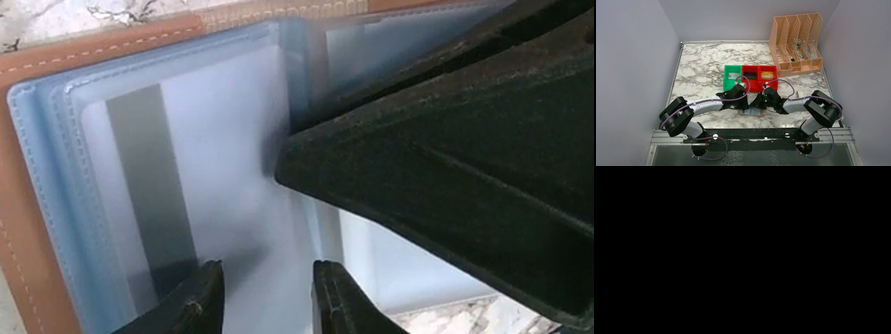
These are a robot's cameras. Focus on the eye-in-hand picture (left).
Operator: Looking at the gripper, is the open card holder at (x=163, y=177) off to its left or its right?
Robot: Left, as far as I can tell.
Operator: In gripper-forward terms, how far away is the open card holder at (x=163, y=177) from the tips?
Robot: That'd be 0.5 in.
